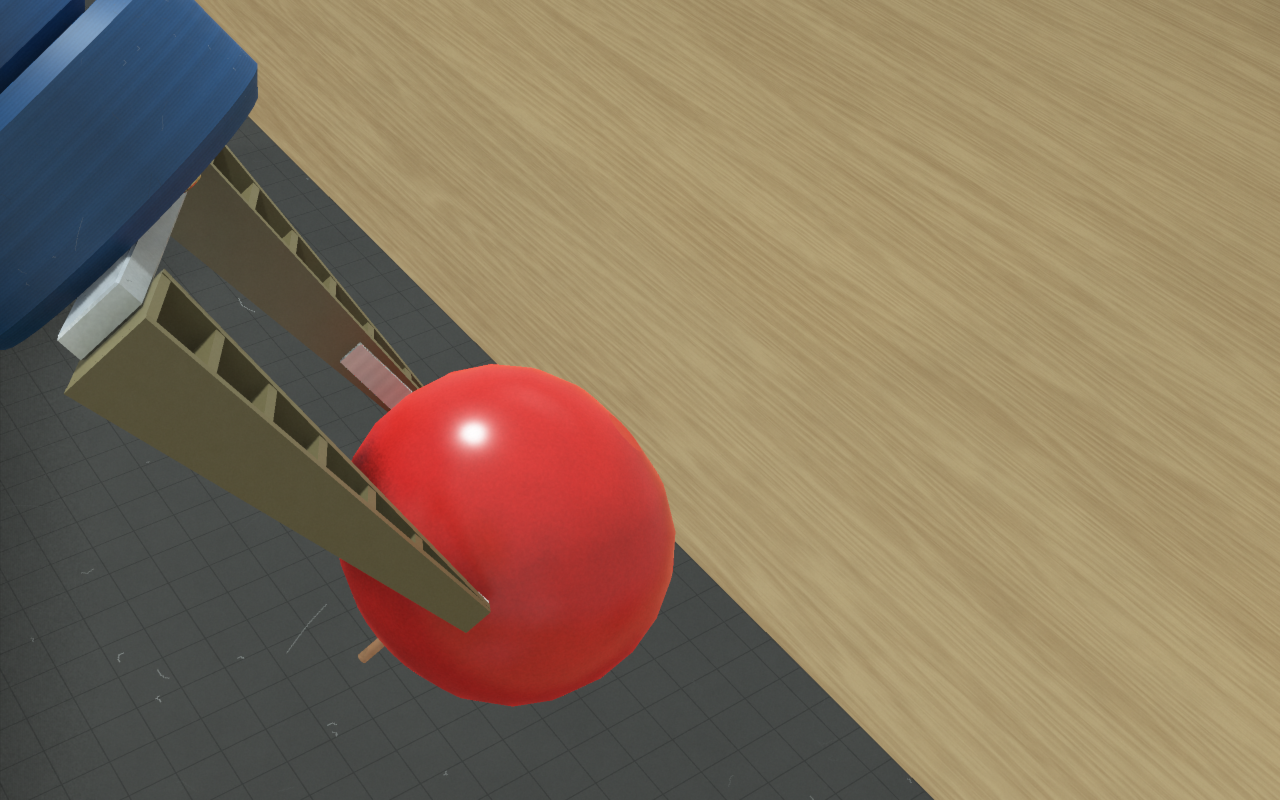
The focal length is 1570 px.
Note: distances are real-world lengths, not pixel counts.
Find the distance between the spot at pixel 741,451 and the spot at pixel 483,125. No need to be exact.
88 cm
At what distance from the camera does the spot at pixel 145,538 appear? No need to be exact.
60 cm
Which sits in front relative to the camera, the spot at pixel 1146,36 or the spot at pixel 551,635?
the spot at pixel 551,635
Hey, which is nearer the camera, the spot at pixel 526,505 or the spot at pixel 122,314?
the spot at pixel 122,314
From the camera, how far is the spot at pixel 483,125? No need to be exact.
263 cm
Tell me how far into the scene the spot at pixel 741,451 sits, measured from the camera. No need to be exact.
204 cm
